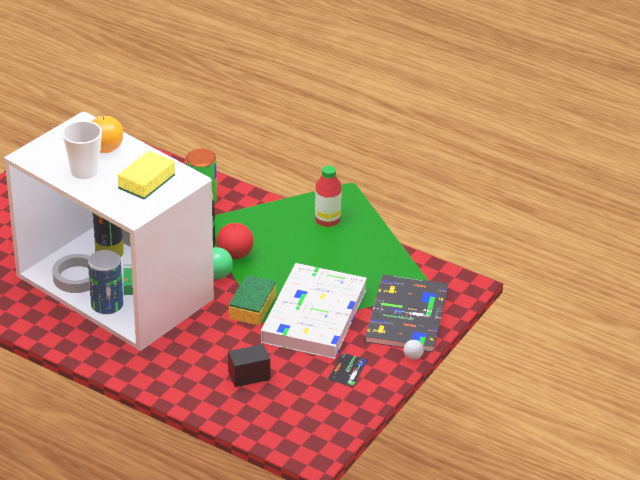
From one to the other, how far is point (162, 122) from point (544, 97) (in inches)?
46.10

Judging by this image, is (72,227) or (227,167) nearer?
(72,227)

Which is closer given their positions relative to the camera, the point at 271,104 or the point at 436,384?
the point at 436,384

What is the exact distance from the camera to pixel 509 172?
545.9 centimetres

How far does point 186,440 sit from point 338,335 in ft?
3.028

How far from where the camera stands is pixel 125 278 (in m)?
3.882

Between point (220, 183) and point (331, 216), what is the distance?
0.292m

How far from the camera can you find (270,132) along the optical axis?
5.596 m

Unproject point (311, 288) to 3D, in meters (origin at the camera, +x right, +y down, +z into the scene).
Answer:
(-0.017, 0.100, 3.876)

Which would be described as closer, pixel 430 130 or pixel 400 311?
pixel 400 311

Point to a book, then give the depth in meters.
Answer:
(314,311), 3.818 meters

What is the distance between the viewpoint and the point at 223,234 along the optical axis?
396.3 centimetres

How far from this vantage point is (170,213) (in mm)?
3647

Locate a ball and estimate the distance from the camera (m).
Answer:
(413, 349), 3.733 m

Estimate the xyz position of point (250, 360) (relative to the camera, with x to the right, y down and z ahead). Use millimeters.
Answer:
(-135, 234, 3663)

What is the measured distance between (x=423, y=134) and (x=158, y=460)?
1549 mm

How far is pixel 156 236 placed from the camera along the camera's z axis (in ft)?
11.949

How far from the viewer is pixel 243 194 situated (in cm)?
418.4

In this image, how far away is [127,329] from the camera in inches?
149.47
